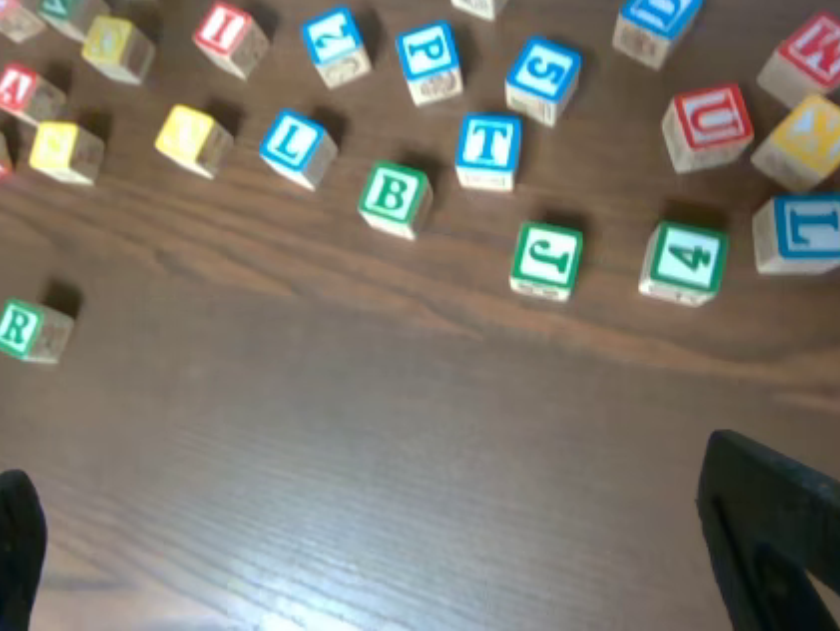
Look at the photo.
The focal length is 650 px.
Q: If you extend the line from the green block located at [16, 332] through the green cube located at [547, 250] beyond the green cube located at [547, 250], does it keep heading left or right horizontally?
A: Right
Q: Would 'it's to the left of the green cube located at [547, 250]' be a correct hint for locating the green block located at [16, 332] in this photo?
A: Yes
